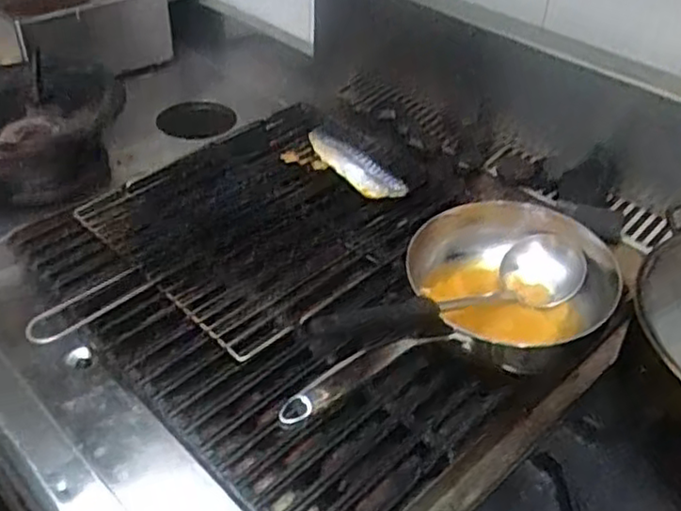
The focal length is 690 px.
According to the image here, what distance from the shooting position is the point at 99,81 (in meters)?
1.203

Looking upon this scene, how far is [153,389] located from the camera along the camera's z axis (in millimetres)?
674

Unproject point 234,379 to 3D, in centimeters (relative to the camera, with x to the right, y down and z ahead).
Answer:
(-10.3, 12.1, 67.3)

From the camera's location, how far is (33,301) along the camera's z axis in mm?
775

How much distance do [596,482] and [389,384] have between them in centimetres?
19.7

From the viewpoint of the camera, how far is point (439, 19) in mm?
1043

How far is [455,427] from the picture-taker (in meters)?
0.628

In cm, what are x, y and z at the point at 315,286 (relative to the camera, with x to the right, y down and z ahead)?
(-2.7, 3.5, 76.1)

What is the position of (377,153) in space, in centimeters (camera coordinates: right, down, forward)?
(4.9, -13.5, 91.9)

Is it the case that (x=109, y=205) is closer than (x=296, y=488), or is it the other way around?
(x=296, y=488)

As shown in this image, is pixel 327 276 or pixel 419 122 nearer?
pixel 327 276

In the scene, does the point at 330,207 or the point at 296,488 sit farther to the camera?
the point at 330,207

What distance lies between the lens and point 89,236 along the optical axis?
829 millimetres

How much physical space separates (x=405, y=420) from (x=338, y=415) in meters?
0.063

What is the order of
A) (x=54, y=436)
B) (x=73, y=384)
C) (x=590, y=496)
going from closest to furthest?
1. (x=590, y=496)
2. (x=54, y=436)
3. (x=73, y=384)

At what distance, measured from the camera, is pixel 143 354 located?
702 mm

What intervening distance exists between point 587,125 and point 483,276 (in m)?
0.314

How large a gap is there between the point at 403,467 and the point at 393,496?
0.026 metres

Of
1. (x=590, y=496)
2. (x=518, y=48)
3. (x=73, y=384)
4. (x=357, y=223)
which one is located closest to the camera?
(x=590, y=496)

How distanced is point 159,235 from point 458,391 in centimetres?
41.0

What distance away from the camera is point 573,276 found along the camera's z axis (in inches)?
27.48

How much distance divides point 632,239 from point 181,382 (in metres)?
0.571

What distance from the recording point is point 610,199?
2.902 ft
